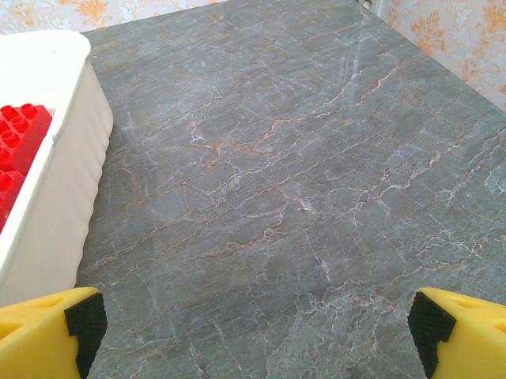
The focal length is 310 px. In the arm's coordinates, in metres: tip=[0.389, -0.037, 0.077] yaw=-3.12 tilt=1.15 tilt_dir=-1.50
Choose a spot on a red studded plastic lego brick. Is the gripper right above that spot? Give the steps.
Red studded plastic lego brick: pixel (24, 124)
Spot straight below the gripper: (272, 349)
Error right in the image ≈ -0.177 m
Error up in the image ≈ 0.148 m
Image right, in the arm's axes = (cos(yaw), sin(yaw)) = (cos(-3.12), sin(-3.12)) = (-1.000, -0.022)
Image up, in the arm's axes = (-sin(yaw), cos(yaw)) = (0.022, -1.000)
Move = error right × image right + error up × image up = -0.177 × (-1.000, -0.022) + 0.148 × (0.022, -1.000) = (0.180, -0.144) m
New position = tip + move = (0.389, -0.037) + (0.180, -0.144) = (0.569, -0.181) m
Length of the move = √(0.180² + (-0.144)²) = 0.231 m
Lined up (within 0.02 m)? 0.231 ≥ 0.02, so no
